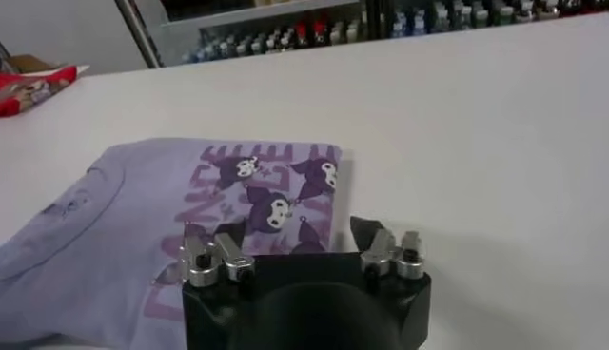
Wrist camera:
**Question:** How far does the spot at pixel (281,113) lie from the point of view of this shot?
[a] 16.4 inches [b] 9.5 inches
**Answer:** a

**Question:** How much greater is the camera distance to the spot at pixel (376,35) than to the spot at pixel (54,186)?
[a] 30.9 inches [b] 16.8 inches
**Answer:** a

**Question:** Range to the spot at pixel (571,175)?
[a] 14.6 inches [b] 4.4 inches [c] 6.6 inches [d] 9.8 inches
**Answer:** d

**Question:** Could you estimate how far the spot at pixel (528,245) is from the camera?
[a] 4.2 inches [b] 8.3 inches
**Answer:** b

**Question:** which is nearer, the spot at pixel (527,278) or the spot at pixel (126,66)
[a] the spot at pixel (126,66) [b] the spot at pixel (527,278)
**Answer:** b

